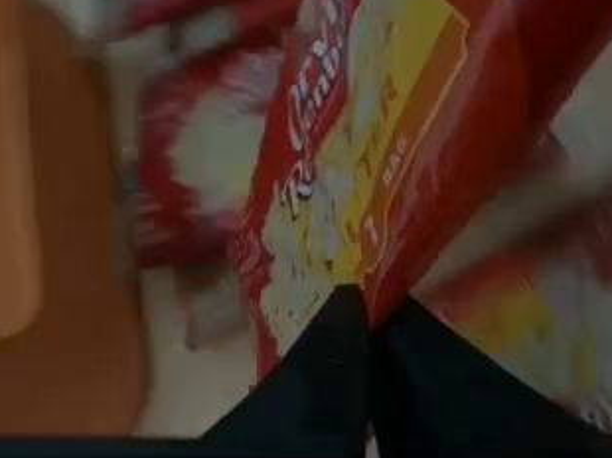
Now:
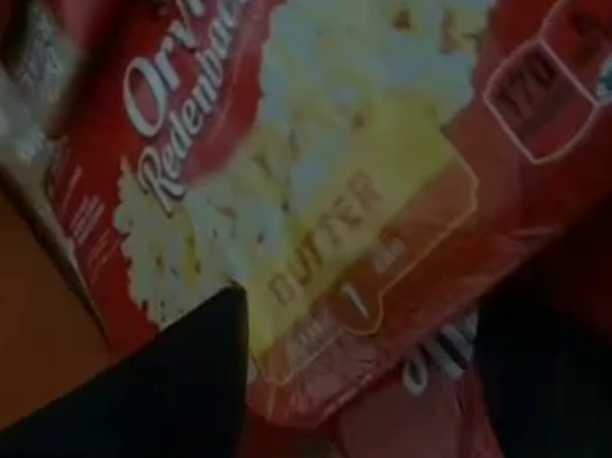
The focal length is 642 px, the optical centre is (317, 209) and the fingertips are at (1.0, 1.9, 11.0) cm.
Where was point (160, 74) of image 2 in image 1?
[299, 88]
